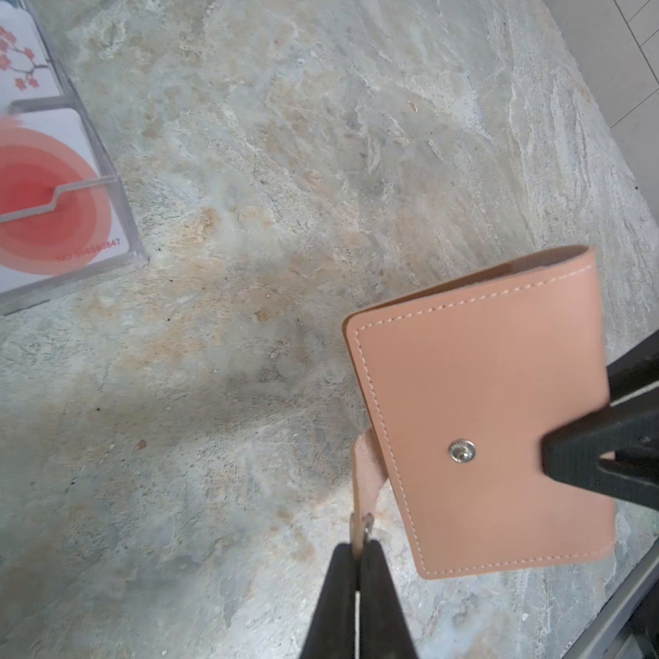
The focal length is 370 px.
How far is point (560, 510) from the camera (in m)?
0.133
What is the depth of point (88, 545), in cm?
15.3
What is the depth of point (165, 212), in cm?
20.4
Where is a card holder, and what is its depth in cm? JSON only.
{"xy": [479, 358], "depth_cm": 11.7}
